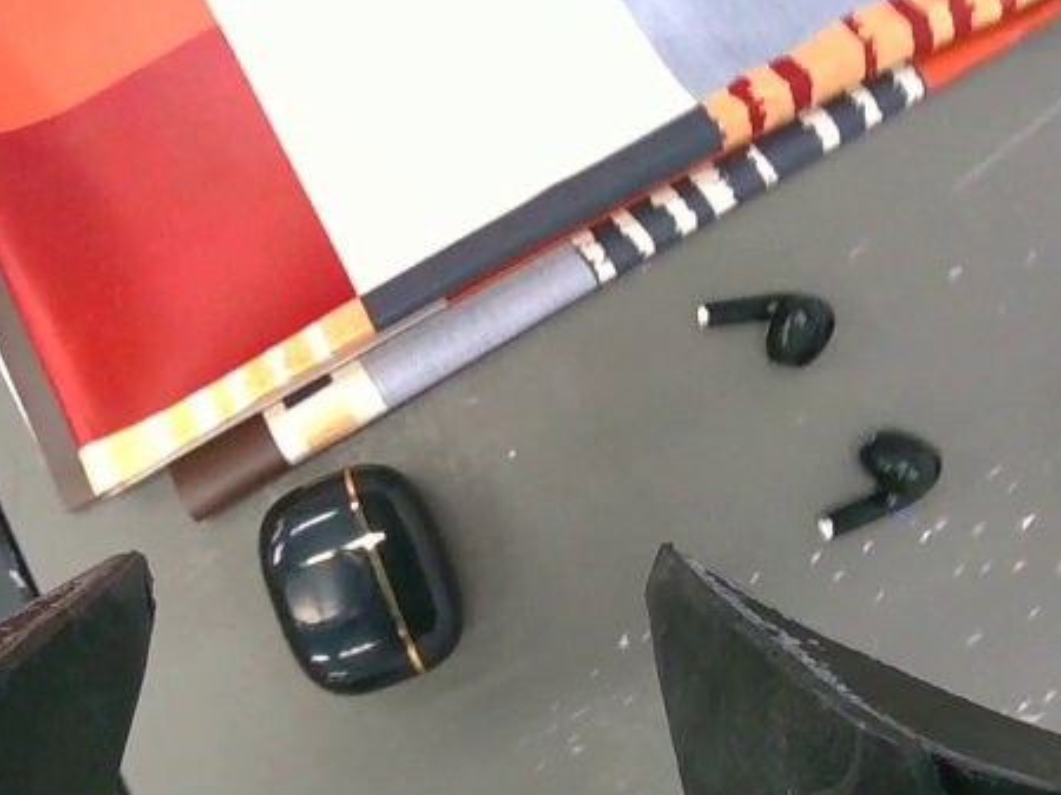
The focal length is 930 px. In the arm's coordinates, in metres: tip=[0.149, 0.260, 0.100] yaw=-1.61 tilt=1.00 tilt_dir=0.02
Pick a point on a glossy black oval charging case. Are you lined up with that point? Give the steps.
Glossy black oval charging case: pixel (359, 576)
Where the gripper would land, going straight down: (431, 576)
Offset right in the picture ≈ -0.017 m
Offset up in the picture ≈ 0.000 m
Picture right, in the arm's axes = (cos(yaw), sin(yaw)) = (cos(-1.61), sin(-1.61)) = (-0.039, -0.999)
Picture up, in the arm's axes = (-sin(yaw), cos(yaw)) = (0.999, -0.039)
Move = offset right * picture right + offset up * picture up = -0.017 * (-0.039, -0.999) + 0.000 * (0.999, -0.039) = (0.001, 0.017) m
Target = tip + move = (0.149, 0.260) + (0.001, 0.017) = (0.150, 0.277) m
Length of the move = sqrt(0.001^2 + 0.017^2) = 0.017 m
Lined up (within 0.02 m)? 0.017 < 0.02, so yes
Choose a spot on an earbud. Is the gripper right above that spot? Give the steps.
Earbud: pixel (904, 468)
Where the gripper would land, going straight down: (431, 576)
Offset right in the picture ≈ 0.112 m
Offset up in the picture ≈ 0.026 m
Picture right, in the arm's axes = (cos(yaw), sin(yaw)) = (cos(-1.61), sin(-1.61)) = (-0.039, -0.999)
Picture up, in the arm's axes = (-sin(yaw), cos(yaw)) = (0.999, -0.039)
Move = offset right * picture right + offset up * picture up = 0.112 * (-0.039, -0.999) + 0.026 * (0.999, -0.039) = (0.022, -0.113) m
Target = tip + move = (0.149, 0.260) + (0.022, -0.113) = (0.171, 0.147) m
Length of the move = sqrt(0.022^2 + (-0.113)^2) = 0.115 m
Lined up (within 0.02 m)? 0.115 >= 0.02, so no
